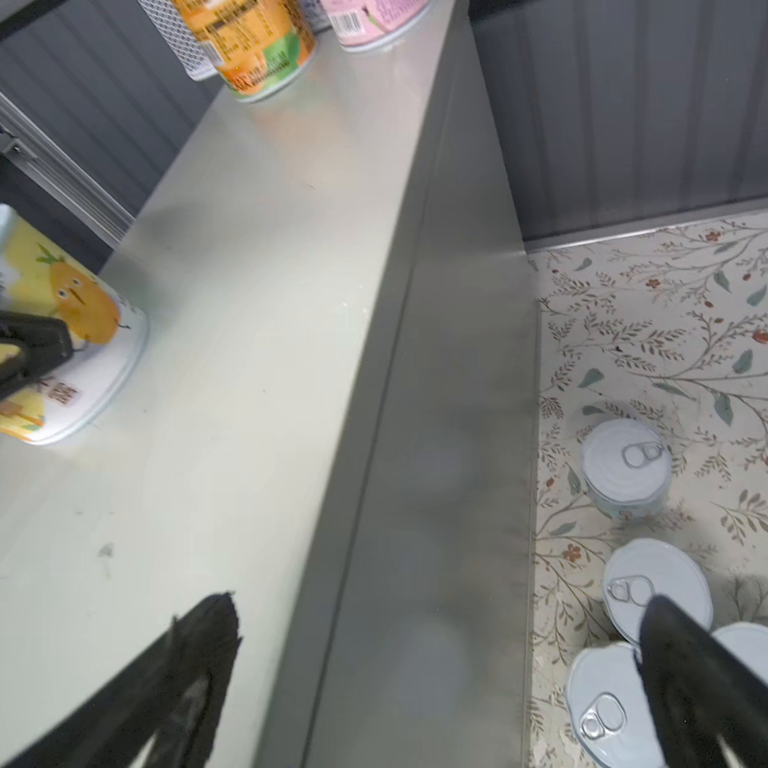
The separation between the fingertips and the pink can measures 31.7 cm.
